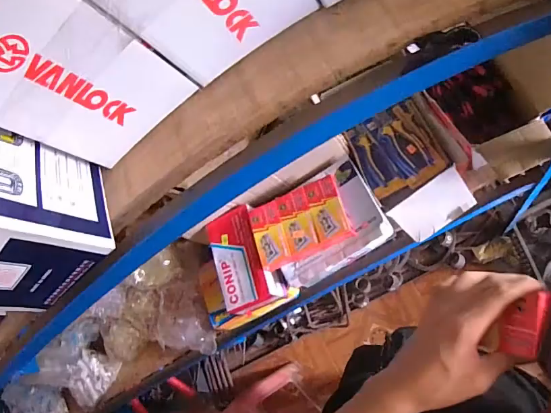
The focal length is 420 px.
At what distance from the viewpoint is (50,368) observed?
0.902 meters

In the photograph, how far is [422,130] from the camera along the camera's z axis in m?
0.728

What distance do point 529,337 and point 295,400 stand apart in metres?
1.338

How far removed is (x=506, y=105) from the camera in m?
0.635

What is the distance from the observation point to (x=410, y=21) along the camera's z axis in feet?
0.786

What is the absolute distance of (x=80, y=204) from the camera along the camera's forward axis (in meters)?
0.283

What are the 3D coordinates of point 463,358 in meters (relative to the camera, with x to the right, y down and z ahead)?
(0.145, 0.118, 0.283)

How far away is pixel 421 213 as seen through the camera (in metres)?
0.688

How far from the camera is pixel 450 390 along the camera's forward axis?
0.284 m

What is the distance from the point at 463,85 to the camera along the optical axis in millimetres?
655

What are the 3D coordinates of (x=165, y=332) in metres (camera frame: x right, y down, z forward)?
(-0.238, 0.247, 0.814)

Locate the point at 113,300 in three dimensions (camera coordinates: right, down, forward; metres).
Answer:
(-0.355, 0.180, 0.826)

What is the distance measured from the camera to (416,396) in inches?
11.58
